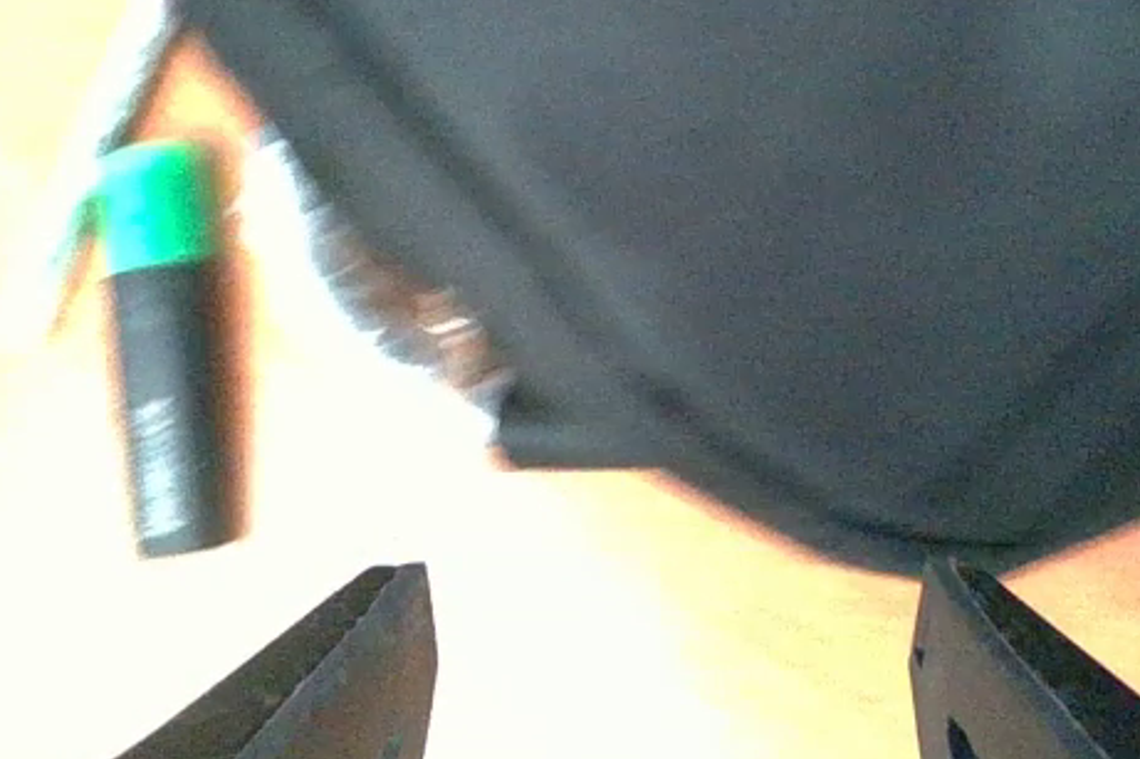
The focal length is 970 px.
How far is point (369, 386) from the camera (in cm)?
24.4
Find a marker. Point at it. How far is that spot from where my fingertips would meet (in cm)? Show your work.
Where the fingertips would meet: pixel (672, 616), depth ~ 9.5 cm
Marker: pixel (157, 194), depth ~ 24.8 cm
Ahead = object depth - fingertip depth = 24.8 - 9.5 = 15.3 cm
Right of the fingertips ~ -13.1 cm
Down from the fingertips ~ -5.4 cm
Total distance = sqrt(ahead**2 + right**2 + down**2) = sqrt(15.3**2 + (-13.1)**2 + (-5.4)**2) = 20.9 cm
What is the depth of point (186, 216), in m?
0.248
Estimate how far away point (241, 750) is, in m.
0.058
